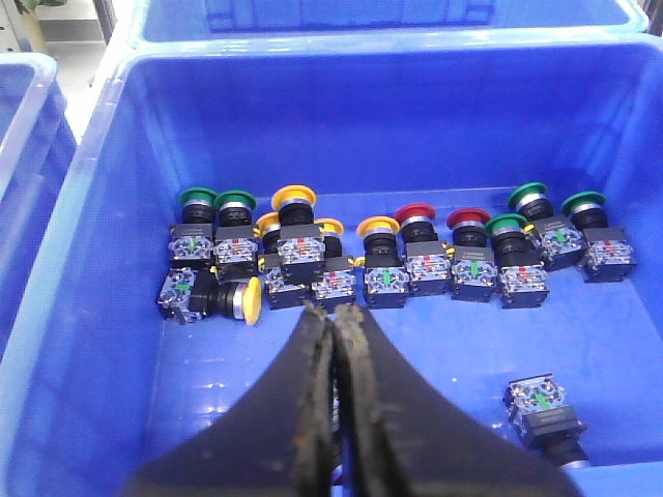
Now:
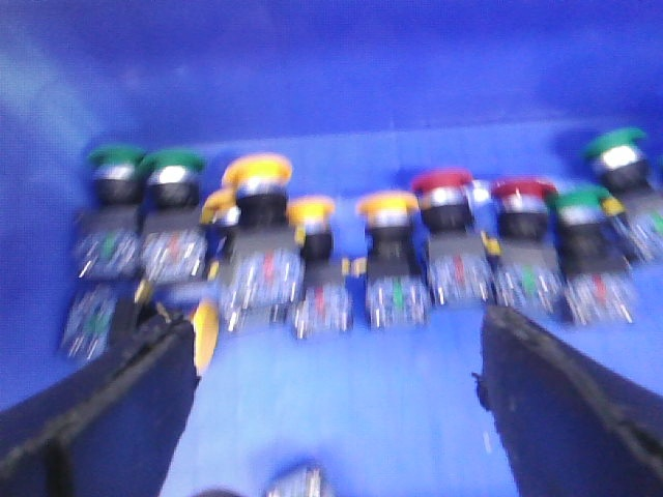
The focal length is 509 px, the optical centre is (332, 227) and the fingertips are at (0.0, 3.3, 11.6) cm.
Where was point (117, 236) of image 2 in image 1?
[198, 238]
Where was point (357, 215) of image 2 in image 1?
[358, 236]
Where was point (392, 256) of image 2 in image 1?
[382, 252]
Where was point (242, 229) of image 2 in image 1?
[283, 226]
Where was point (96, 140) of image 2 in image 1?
[186, 187]
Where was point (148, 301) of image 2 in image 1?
[217, 279]
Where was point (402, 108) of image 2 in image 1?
[387, 171]
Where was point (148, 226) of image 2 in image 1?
[219, 233]
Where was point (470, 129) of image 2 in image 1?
[433, 192]
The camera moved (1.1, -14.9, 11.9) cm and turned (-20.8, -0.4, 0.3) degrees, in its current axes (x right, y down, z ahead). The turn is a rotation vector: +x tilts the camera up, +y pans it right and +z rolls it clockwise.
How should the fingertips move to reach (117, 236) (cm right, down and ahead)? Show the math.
Match in image 1: (198, 238)
Lens distortion: small
With the camera's turn undone = (198, 238) rotated by (20.8, 0.4, -0.3) degrees = (193, 47)
Shift in y = 47 - 236 = -189 px
Pixels from centre = 47 - 227 = -180 px
Depth = (focal length * move down - pixels from centre * move ahead) / shift = (509 * (-14.9) - (-180) * 11.9) / (-189) = (-7584.1 - (-2142)) / (-189) = -5442.1 / (-189) = 28.8 cm
Right of the camera ~ -12.0 cm
Down from the camera ~ 0.5 cm
Offset = (right, down, depth) - fingertips = (-12.0, 0.5, 28.8) - (0.0, 3.3, 11.6) = (-12.0, -2.8, 17.2) cm
Between the fingers? no
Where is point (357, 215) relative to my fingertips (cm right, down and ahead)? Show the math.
Match in image 1: (358, 236)
Lens distortion: small
With the camera's turn undone = (358, 236) rotated by (20.8, 0.4, -0.3) degrees = (363, 44)
Shift in y = 44 - 215 = -171 px
Pixels from centre = 44 - 227 = -183 px
Depth = (focal length * move down - pixels from centre * move ahead) / shift = (509 * (-14.9) - (-183) * 11.9) / (-171) = (-7584.1 - (-2177.7)) / (-171) = -5406.4 / (-171) = 31.6 cm
Right of the camera = (x - centre x) * depth / focal length = (357 - 332) * 31.6 / 509 = 1.6 cm
Down from the camera = (y - centre y) * depth / focal length = (215 - 227) * 31.6 / 509 = -0.7 cm
Offset = (right, down, depth) - fingertips = (1.6, -0.7, 31.6) - (0.0, 3.3, 11.6) = (1.6, -4.0, 20.0) cm
Between the fingers? no
